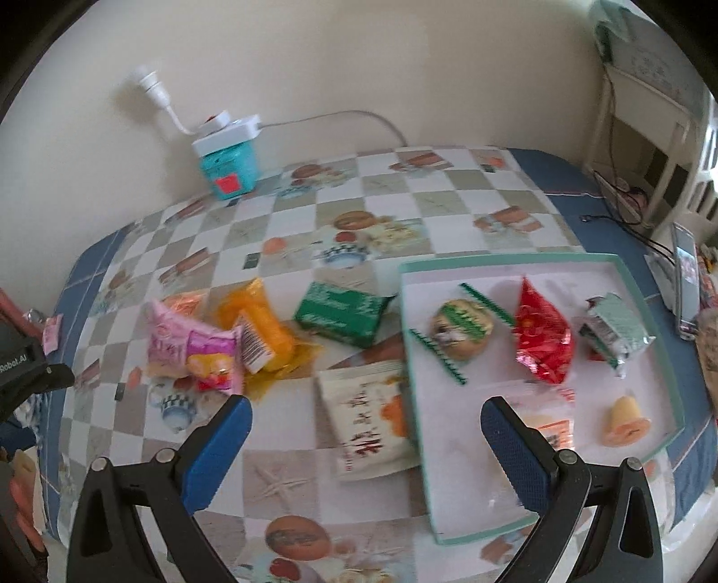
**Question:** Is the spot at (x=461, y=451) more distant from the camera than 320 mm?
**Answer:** no

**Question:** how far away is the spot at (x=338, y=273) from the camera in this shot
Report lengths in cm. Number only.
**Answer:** 28.4

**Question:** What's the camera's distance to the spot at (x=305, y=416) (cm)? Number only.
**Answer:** 20.9

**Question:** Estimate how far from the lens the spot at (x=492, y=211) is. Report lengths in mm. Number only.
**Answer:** 317

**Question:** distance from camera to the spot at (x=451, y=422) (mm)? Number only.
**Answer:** 193

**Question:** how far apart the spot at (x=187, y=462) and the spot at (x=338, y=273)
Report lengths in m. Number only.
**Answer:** 0.243

